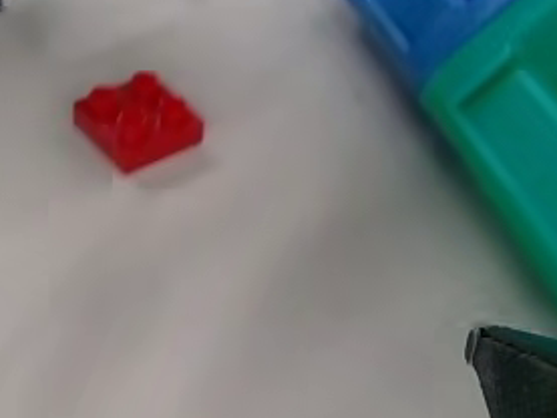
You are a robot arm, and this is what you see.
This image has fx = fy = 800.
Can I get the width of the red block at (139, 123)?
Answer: I'd put it at 3.3 cm.
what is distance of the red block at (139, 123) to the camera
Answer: Approximately 25.8 cm.
